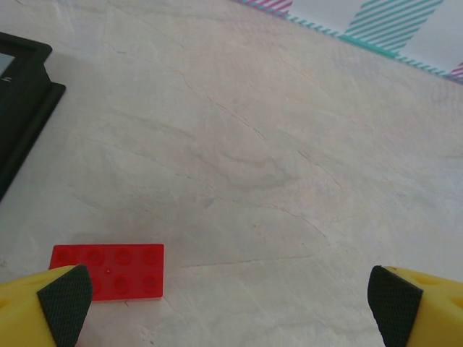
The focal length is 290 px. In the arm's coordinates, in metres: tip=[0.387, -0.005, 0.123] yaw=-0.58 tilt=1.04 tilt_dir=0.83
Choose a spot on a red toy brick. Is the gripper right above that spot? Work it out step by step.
Red toy brick: at (126, 271)
Where the gripper would land: (187, 315)
Offset right in the image ≈ -0.040 m
Offset up in the image ≈ 0.021 m
Image right, in the arm's axes = (cos(yaw), sin(yaw)) = (cos(-0.58), sin(-0.58)) = (0.836, -0.548)
Image up, in the arm's axes = (-sin(yaw), cos(yaw)) = (0.548, 0.836)
Move = offset right × image right + offset up × image up = -0.040 × (0.836, -0.548) + 0.021 × (0.548, 0.836) = (-0.022, 0.039) m
Goal = tip + move = (0.387, -0.005) + (-0.022, 0.039) = (0.365, 0.034) m
Distance to move = √((-0.022)² + 0.039²) = 0.045 m
Lined up (within 0.02 m)? 0.045 ≥ 0.02, so no
